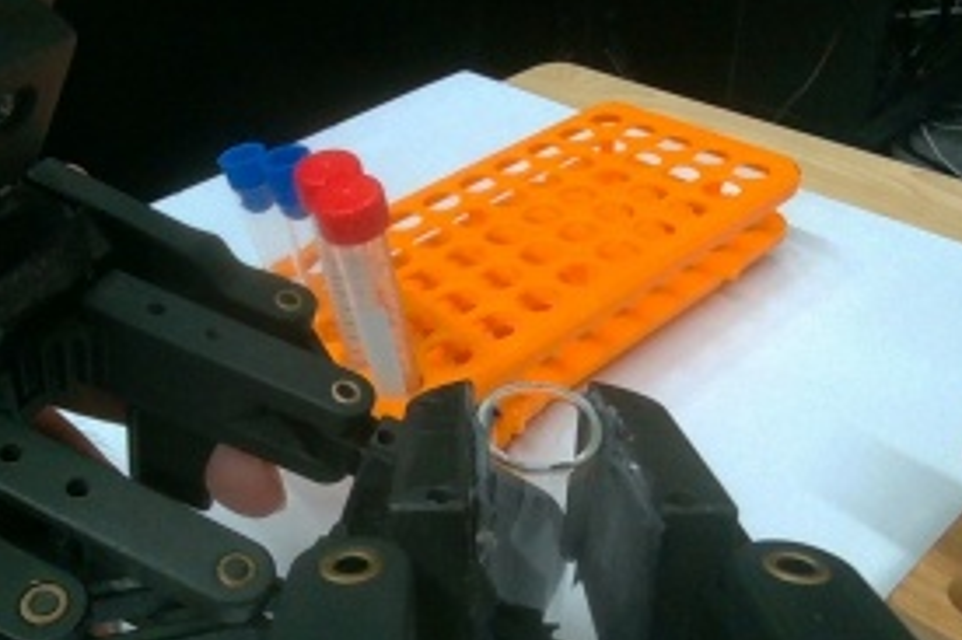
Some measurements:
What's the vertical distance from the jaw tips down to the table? Approx. 139 millimeters
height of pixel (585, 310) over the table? Approx. 46 millimeters
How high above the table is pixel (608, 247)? Approx. 46 millimeters
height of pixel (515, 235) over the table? Approx. 44 millimeters
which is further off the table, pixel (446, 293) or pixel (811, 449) Pixel (446, 293)
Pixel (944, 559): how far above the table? Approx. 16 millimeters
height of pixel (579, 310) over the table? Approx. 47 millimeters
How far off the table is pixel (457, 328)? Approx. 48 millimeters
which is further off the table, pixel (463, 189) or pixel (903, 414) Pixel (463, 189)
